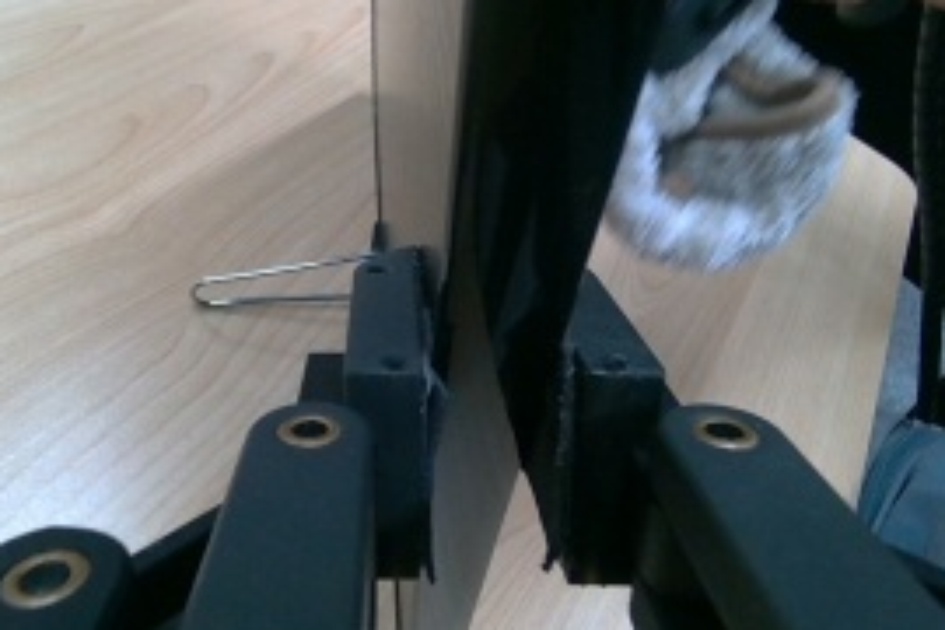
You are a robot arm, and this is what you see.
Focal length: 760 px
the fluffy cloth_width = 0.07 m
